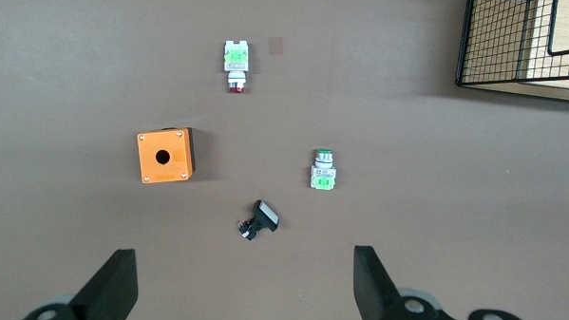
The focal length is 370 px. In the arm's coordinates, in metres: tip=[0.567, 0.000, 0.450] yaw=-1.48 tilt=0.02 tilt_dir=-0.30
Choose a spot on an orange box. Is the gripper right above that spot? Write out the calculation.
Orange box: at (165, 150)
Spot straight below the gripper: (263, 135)
Gap right in the image: about -0.149 m
Gap up in the image: about -0.013 m
Image right, in the arm's axes = (cos(yaw), sin(yaw)) = (cos(-1.48), sin(-1.48)) = (0.091, -0.996)
Image up, in the arm's axes = (-sin(yaw), cos(yaw)) = (0.996, 0.091)
Move = gap right * image right + gap up * image up = -0.149 * (0.091, -0.996) + (-0.013) * (0.996, 0.091) = (-0.027, 0.147) m
New position = tip + move = (0.567, 0.000) + (-0.027, 0.147) = (0.540, 0.147) m
Length of the move = sqrt((-0.027)^2 + 0.147^2) = 0.149 m
Lined up (within 0.02 m)? 0.149 >= 0.02, so no
